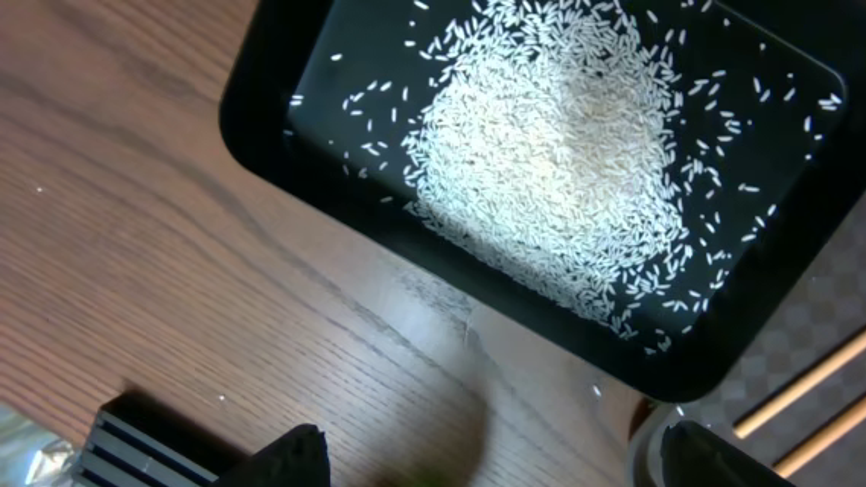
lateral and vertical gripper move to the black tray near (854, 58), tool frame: 16.5 centimetres to the right, 6.3 centimetres up
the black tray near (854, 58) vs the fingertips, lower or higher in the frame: higher
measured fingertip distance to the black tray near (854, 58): 24.6 centimetres
